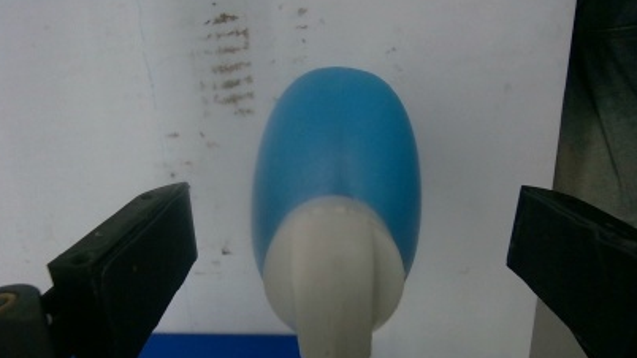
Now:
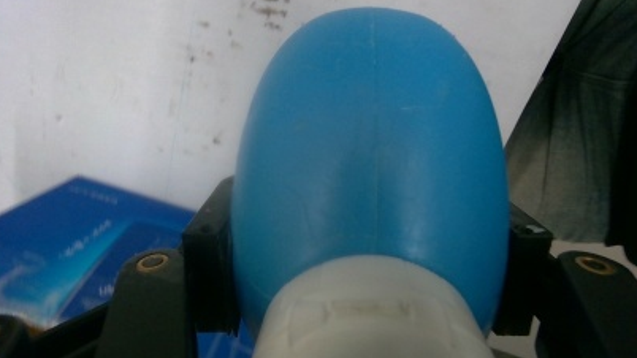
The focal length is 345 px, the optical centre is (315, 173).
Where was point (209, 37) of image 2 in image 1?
[183, 146]
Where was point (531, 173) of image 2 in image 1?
[593, 158]
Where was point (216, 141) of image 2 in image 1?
[225, 252]
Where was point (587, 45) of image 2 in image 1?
[598, 0]
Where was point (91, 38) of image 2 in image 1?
[66, 189]
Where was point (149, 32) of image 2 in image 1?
[121, 163]
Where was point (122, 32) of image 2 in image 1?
[95, 172]
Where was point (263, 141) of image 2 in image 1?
moved
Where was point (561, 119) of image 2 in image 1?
[603, 88]
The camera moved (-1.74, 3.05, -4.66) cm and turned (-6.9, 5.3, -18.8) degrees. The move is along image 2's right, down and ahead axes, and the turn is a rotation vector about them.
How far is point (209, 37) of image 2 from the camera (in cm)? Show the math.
Same point in image 1: (183, 146)
Lens distortion: small
With the camera's turn undone = (183, 146) rotated by (6.9, -5.3, 18.8) degrees = (166, 53)
Shift in x = 166 - 209 = -43 px
Pixels from centre = 166 - 315 = -149 px
Depth = (focal length * move right - pixels from centre * move ahead) / shift = (345 * (-1.74) - (-149) * (-4.66)) / (-43) = (-600.3 - 694.34) / (-43) = -1294.64 / (-43) = 30.1 cm
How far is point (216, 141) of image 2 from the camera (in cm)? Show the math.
Same point in image 1: (225, 252)
Lens distortion: small
With the camera's turn undone = (225, 252) rotated by (6.9, -5.3, 18.8) degrees = (178, 173)
Shift in x = 178 - 216 = -38 px
Pixels from centre = 178 - 315 = -137 px
Depth = (focal length * move right - pixels from centre * move ahead) / shift = (345 * (-1.74) - (-137) * (-4.66)) / (-38) = (-600.3 - 638.42) / (-38) = -1238.72 / (-38) = 32.6 cm
